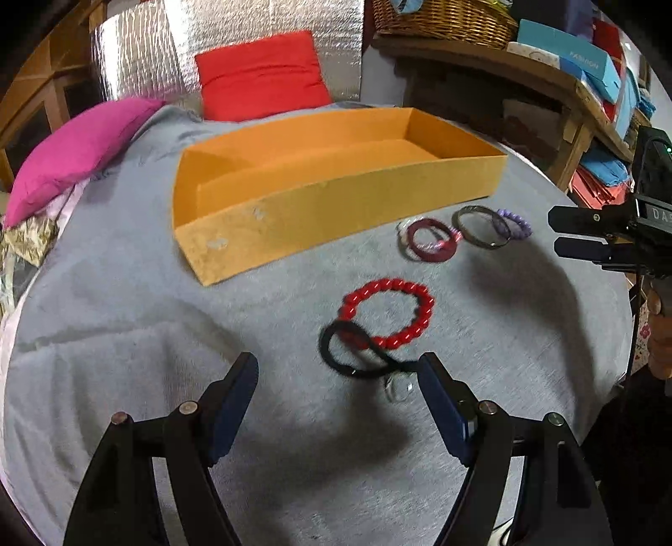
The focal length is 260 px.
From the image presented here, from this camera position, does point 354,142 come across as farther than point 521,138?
No

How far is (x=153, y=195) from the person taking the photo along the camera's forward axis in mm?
306

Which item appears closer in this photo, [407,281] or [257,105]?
[407,281]

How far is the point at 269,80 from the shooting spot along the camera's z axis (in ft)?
1.913

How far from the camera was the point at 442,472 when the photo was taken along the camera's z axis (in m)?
0.113

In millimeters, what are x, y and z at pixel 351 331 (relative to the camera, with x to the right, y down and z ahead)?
(10, 28, 163)

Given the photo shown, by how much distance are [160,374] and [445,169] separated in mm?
299

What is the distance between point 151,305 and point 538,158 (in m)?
1.008

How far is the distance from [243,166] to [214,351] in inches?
10.50

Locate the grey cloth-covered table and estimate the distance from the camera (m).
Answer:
(126, 319), 0.174 m

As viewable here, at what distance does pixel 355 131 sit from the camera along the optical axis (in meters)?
0.345

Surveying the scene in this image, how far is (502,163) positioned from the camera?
0.797ft

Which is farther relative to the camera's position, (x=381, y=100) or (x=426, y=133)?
(x=381, y=100)

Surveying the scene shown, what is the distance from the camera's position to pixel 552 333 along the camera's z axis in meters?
0.163

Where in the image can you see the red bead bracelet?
(389, 313)

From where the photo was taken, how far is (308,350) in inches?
6.40

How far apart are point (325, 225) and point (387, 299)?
0.255 ft

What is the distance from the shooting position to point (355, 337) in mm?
161

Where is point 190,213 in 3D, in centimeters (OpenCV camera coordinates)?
(-14.4, -7.4, 21.9)

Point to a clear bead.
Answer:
[400, 388]
